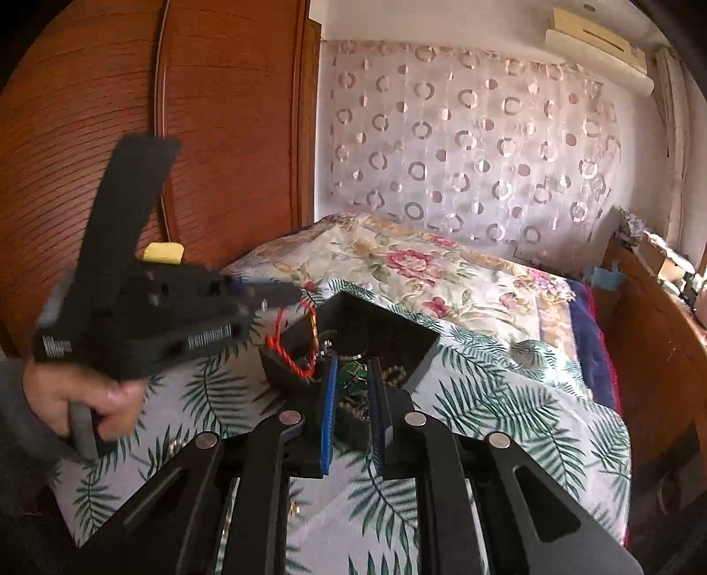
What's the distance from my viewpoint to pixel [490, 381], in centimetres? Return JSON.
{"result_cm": 27.7}
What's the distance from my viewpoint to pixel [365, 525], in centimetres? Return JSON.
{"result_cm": 15.6}
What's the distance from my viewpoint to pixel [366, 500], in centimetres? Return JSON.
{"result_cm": 17.5}
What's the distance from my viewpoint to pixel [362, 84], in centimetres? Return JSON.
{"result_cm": 163.9}
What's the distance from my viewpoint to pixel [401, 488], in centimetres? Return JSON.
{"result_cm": 18.3}
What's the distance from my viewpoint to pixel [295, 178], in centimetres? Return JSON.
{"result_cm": 127.2}
